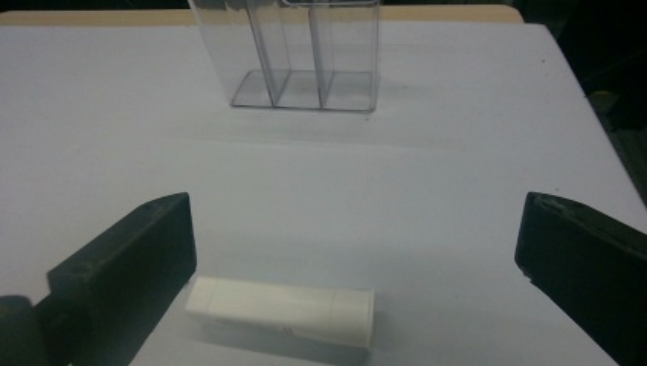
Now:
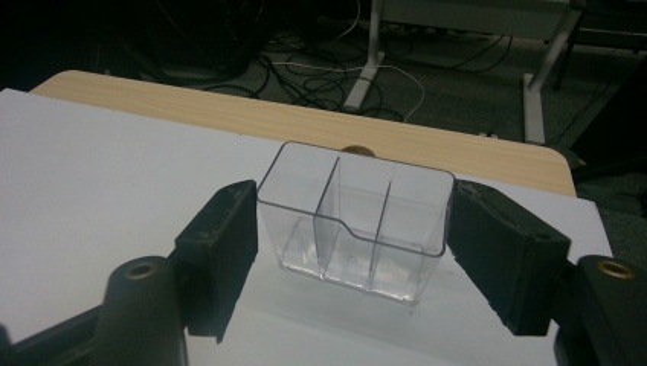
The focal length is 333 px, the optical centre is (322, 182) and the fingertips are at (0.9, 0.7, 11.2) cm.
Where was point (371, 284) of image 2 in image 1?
[324, 103]
